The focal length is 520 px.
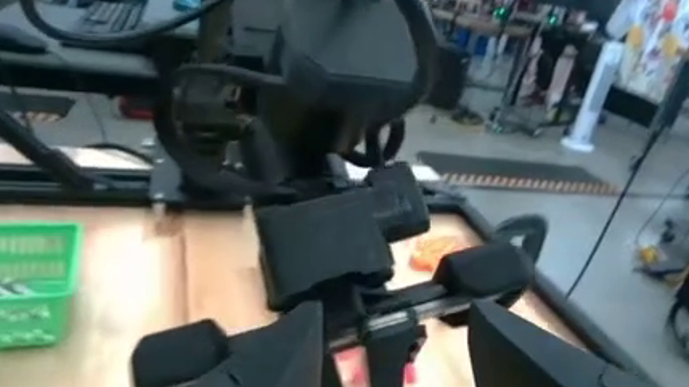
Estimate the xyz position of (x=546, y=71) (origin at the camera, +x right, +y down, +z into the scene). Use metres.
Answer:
(1.733, -1.037, 4.484)

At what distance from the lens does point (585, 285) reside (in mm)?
2322

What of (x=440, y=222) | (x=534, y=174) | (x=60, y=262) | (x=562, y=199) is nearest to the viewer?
(x=60, y=262)

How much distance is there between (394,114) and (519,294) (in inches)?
4.13

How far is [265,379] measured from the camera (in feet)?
0.22

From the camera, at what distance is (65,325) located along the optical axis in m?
0.43

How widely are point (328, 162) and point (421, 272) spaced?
377mm

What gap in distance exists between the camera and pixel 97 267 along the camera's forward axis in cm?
50.9

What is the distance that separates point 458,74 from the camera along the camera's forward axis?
465.0 cm

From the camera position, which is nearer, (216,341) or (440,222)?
(216,341)

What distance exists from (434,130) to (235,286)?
377.4 centimetres

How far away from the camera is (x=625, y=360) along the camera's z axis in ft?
1.58

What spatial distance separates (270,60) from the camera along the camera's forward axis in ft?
0.79

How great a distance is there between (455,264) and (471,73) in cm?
489.5

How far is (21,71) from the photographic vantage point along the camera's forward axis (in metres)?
0.91

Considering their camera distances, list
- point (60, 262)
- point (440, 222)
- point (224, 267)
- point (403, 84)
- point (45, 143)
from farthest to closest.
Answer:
point (440, 222) → point (45, 143) → point (224, 267) → point (60, 262) → point (403, 84)

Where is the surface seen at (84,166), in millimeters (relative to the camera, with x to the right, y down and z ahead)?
(-341, -35, 687)

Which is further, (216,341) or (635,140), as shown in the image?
(635,140)

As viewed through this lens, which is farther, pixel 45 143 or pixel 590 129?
pixel 590 129

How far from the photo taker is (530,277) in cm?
24.1

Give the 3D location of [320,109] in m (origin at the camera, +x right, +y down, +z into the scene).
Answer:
(-0.010, -0.036, 0.228)

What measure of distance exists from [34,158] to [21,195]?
0.04 metres

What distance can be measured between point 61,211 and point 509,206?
273.9 cm
